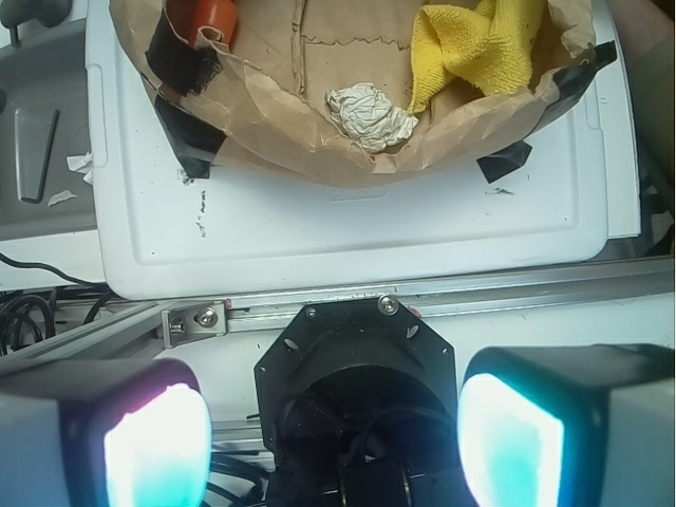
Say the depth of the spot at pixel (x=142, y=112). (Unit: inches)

10.1 in

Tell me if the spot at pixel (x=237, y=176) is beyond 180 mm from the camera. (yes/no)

yes

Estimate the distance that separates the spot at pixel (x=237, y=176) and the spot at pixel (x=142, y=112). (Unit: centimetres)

9.0 cm

